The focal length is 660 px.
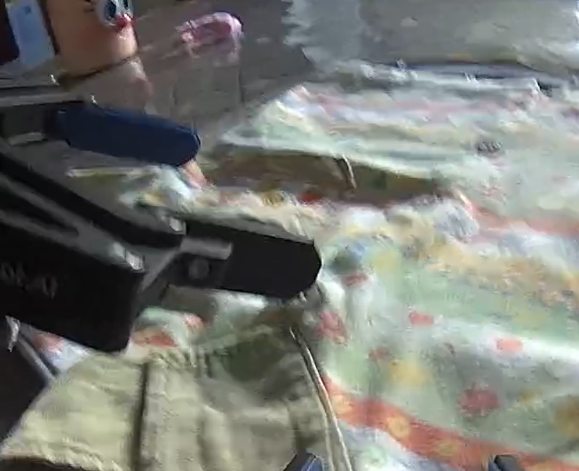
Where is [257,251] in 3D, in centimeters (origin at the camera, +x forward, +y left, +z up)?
(17.1, 0.8, -0.4)

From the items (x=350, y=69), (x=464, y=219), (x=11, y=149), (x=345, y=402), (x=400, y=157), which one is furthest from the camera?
(x=350, y=69)

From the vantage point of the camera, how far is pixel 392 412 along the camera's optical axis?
0.197 m

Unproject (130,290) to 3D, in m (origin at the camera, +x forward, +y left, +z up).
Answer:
(0.119, 0.029, -0.010)

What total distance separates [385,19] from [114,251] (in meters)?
0.548

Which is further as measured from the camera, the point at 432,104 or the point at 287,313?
the point at 432,104

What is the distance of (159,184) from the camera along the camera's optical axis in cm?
35.5

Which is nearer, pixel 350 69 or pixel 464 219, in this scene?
pixel 464 219

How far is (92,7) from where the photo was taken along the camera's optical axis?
0.633 meters

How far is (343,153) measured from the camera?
0.355 metres

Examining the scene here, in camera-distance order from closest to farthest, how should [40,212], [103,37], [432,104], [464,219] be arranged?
1. [40,212]
2. [464,219]
3. [432,104]
4. [103,37]

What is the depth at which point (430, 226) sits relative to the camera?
28.3 cm

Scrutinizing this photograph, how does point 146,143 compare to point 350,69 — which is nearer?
point 146,143

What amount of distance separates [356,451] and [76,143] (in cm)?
15.6

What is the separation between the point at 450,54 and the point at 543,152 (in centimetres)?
18.4

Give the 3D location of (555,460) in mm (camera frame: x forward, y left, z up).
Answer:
(166, -74, -63)

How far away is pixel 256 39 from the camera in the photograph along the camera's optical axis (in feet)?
2.087

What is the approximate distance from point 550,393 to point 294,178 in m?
0.199

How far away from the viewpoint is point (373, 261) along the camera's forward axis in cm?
25.7

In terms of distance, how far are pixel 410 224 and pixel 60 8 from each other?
1.705 feet

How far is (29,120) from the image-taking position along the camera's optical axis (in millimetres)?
216

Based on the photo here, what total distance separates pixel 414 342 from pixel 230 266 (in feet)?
0.276

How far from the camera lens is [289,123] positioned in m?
0.418
